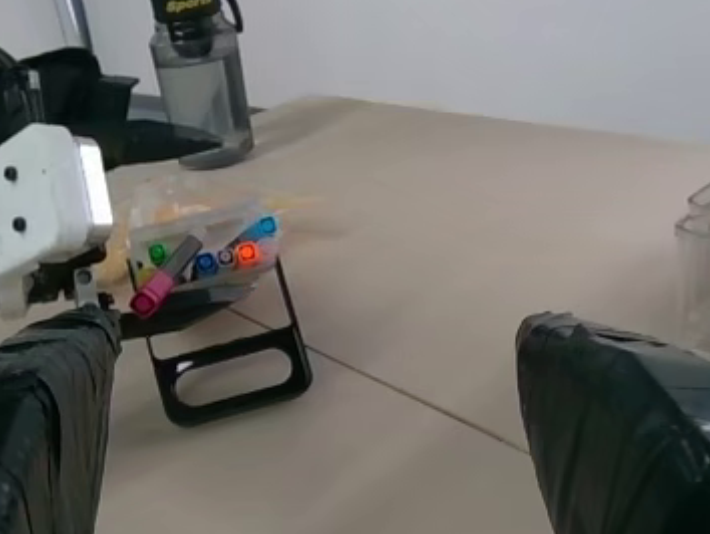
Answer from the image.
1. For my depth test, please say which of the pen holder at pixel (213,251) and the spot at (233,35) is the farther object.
Between the pen holder at pixel (213,251) and the spot at (233,35), the object deeper in the scene is the spot at (233,35).
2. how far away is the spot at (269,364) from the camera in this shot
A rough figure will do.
Relative to the camera, the spot at (269,364) sits at a depth of 41cm.
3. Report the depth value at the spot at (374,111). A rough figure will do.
The distance from the camera to the spot at (374,111) is 82cm.
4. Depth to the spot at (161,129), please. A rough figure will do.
The depth of the spot at (161,129) is 39cm.
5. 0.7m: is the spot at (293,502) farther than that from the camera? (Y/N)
N.
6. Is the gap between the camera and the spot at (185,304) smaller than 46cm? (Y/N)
Y.
